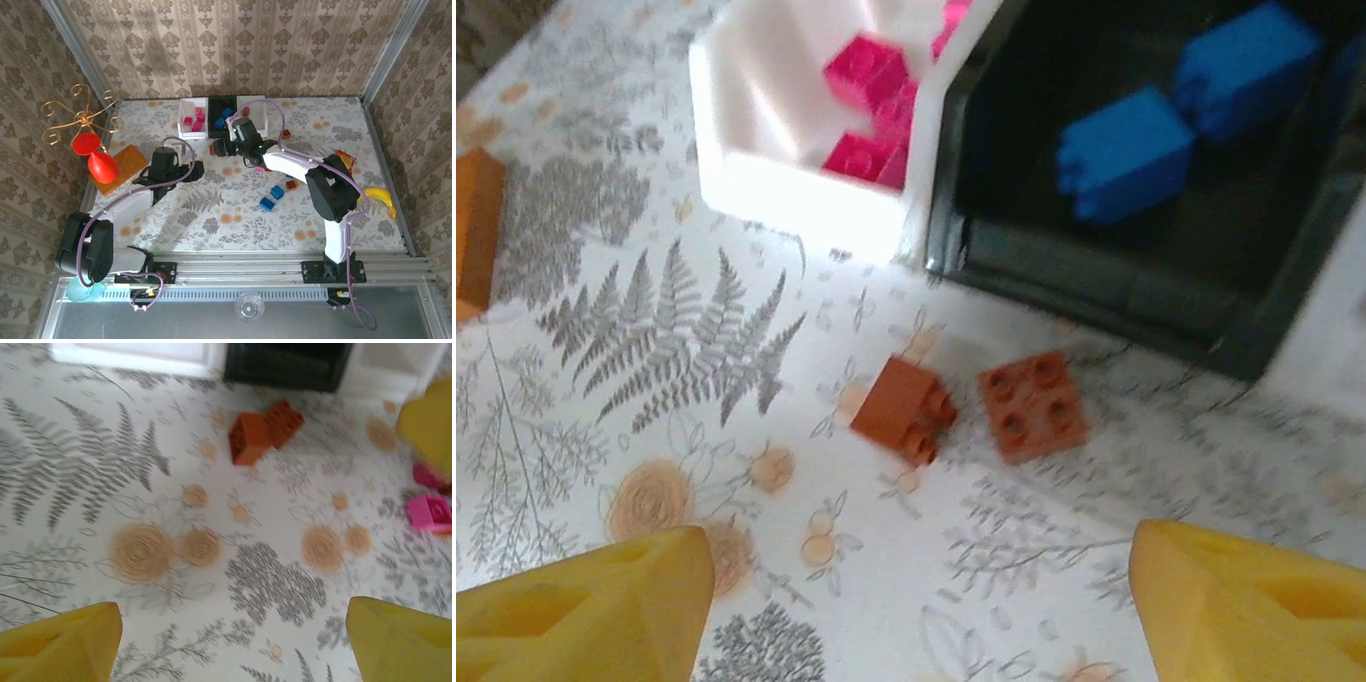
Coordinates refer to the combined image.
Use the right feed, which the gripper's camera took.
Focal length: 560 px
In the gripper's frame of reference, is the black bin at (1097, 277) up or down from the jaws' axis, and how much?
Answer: up: 1.2 cm
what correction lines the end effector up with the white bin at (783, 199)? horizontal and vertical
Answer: left: 5.7 cm, up: 2.5 cm
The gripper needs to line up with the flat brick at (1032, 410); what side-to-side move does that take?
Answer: right: 4.0 cm
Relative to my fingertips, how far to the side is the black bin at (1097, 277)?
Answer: right: 6.0 cm
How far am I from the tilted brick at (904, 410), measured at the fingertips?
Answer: 9.9 cm
